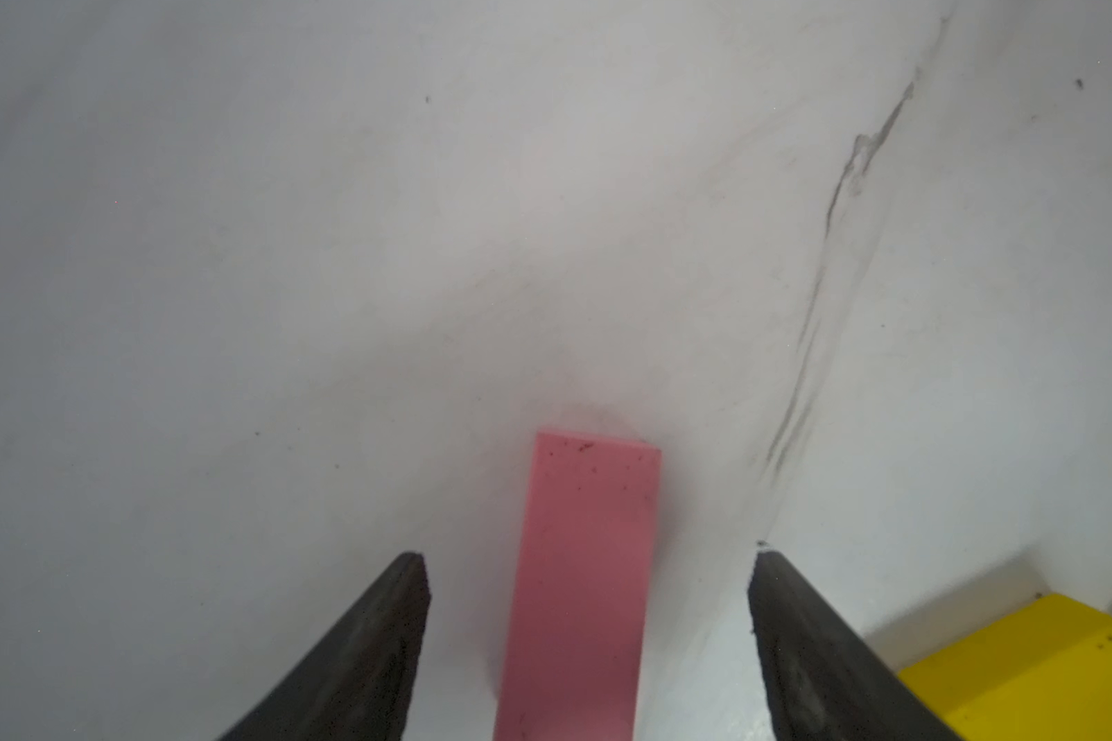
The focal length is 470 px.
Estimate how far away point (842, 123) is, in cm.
13.5
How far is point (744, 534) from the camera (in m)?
0.117
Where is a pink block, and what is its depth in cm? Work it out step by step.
Position in the image: (535, 716)
Edges: (515, 586), (646, 600)
Size in pixels = sqrt((646 - 515)^2 + (600 - 586)^2) = 132 px
Real size: about 2.8 cm
Distance from the camera = focal length * real size / size in pixels = 470 * 2.8 / 132 = 10.0 cm
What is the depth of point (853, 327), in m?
0.126
